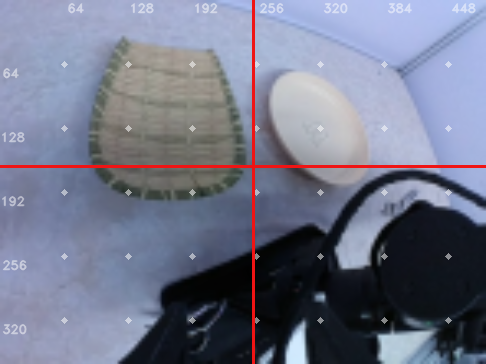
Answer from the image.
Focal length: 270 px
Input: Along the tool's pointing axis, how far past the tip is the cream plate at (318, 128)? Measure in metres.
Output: 0.35 m
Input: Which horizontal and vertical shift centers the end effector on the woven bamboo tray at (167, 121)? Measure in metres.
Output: 0.09 m to the left; 0.02 m up
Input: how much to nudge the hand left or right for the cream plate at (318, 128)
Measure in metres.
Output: 0.12 m to the right
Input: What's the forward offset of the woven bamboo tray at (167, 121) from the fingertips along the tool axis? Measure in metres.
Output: 0.24 m
